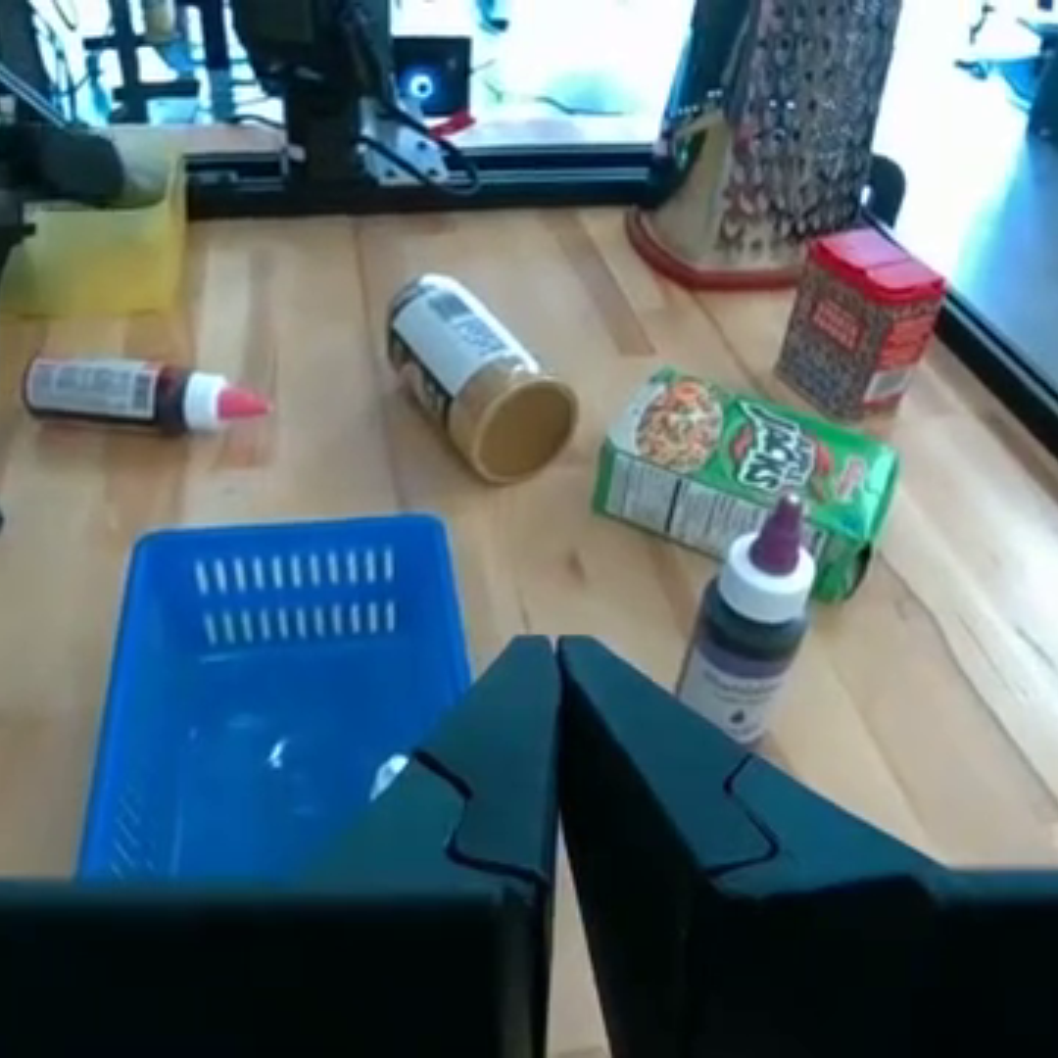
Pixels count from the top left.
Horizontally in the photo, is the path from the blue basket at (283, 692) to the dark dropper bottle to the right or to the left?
right

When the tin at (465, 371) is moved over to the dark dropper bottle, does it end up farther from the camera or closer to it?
closer

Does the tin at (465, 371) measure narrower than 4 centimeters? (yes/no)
No.

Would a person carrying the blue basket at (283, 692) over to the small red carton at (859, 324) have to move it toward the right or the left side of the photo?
right

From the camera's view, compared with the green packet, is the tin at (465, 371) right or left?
left

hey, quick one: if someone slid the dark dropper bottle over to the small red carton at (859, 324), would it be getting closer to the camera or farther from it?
farther

